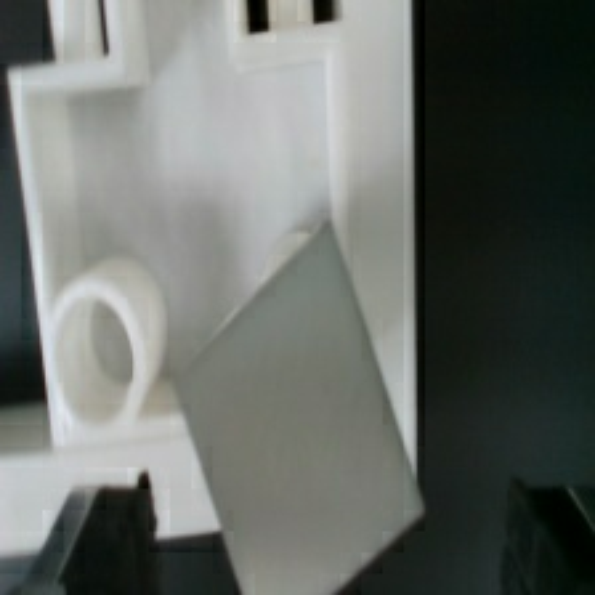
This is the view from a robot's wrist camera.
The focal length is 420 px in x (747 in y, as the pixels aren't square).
From the viewpoint of this photo, the point at column 370, row 471 is 2.8 inches away.
From the viewpoint of this photo, the point at column 503, row 298 is 6.8 inches away.
From the viewpoint of this photo, the point at column 471, row 495 is 7.2 inches away.
From the viewpoint of this photo, the point at column 62, row 436 is 5.7 inches away.
From the viewpoint of this photo, the point at column 240, row 110 is 6.3 inches away.
From the viewpoint of this photo, the point at column 405, row 378 is 5.7 inches away.
The camera sees the point at column 102, row 107 at a depth of 6.2 inches.
